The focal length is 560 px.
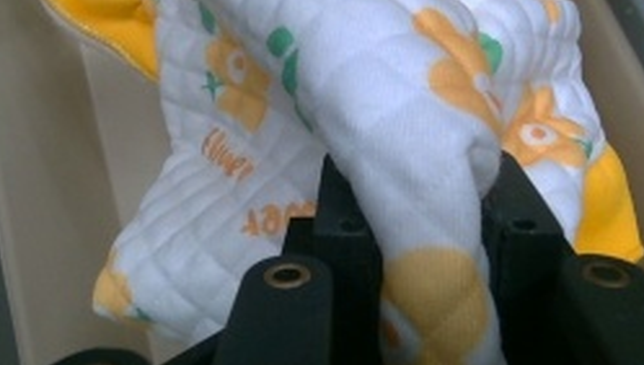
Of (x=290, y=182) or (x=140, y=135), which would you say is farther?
(x=140, y=135)

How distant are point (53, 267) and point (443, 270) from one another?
141 mm

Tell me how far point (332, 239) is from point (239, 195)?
0.042 m

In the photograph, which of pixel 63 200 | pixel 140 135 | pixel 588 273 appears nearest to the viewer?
pixel 588 273

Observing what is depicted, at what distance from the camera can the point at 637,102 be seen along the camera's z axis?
162 millimetres

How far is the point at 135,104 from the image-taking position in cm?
24.4

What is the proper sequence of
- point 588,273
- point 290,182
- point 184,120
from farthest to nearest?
point 184,120, point 290,182, point 588,273

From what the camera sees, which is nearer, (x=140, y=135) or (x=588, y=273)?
(x=588, y=273)

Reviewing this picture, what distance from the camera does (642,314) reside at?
6.2 centimetres

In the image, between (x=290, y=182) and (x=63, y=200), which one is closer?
(x=290, y=182)

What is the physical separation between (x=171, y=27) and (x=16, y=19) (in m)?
0.097

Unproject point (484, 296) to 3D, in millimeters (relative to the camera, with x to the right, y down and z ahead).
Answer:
(22, 15, 73)

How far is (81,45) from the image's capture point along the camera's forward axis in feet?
0.820

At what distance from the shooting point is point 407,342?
0.074 m

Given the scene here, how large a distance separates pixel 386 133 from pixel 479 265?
22mm

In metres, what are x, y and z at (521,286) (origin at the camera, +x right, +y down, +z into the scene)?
(0.028, 0.014, 0.077)

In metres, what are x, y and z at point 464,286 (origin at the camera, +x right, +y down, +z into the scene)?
(0.018, 0.013, 0.072)

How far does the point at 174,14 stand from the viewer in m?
0.141

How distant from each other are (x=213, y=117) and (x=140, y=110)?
0.127m

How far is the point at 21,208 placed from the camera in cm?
16.8

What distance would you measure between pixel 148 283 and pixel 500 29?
0.085 m

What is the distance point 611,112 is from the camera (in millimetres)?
174

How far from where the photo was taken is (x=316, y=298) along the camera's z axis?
68 mm
